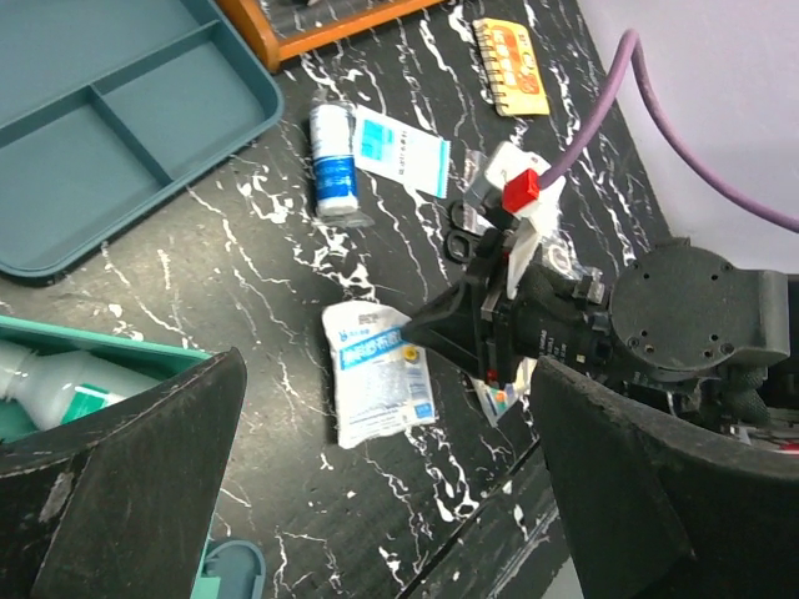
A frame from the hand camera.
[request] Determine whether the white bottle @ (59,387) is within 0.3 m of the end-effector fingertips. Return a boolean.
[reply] true
